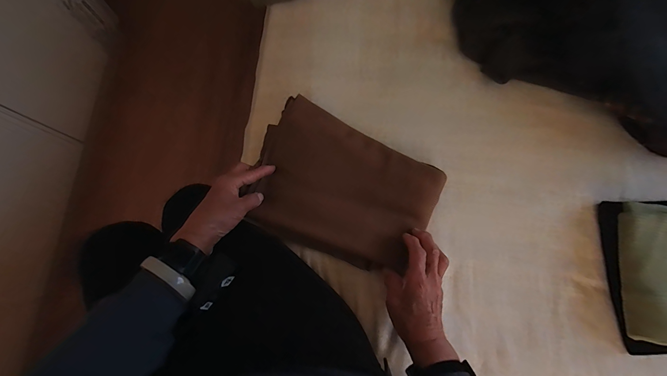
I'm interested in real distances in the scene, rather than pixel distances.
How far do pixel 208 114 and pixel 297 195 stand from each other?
810mm

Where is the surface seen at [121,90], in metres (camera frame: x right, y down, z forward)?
(-0.713, -0.326, 1.003)

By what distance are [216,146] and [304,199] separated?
0.813 m

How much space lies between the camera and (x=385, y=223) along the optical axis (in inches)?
19.02

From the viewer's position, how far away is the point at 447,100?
0.552 metres

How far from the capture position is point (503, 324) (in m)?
0.499

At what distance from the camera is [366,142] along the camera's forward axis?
0.494m

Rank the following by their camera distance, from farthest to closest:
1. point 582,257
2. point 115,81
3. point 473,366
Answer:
point 115,81, point 582,257, point 473,366

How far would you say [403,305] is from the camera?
411 mm

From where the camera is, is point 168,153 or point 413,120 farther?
point 168,153

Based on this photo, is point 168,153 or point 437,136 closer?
point 437,136

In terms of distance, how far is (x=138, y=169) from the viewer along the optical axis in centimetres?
105.3

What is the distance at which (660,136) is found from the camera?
0.482 m

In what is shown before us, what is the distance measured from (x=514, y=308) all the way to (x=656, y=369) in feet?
0.752

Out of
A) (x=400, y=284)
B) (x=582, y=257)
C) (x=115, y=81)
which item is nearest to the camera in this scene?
(x=400, y=284)

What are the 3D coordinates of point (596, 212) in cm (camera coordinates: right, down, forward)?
(46.6, 4.4, 53.0)

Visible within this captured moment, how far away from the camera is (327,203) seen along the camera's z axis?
496mm

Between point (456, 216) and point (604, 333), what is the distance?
304mm

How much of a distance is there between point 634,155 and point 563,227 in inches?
7.78

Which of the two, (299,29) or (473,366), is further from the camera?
(299,29)

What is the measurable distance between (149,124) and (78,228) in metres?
0.403

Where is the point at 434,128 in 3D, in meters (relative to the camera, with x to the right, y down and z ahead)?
(0.184, -0.109, 0.543)

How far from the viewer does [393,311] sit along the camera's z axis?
0.414m
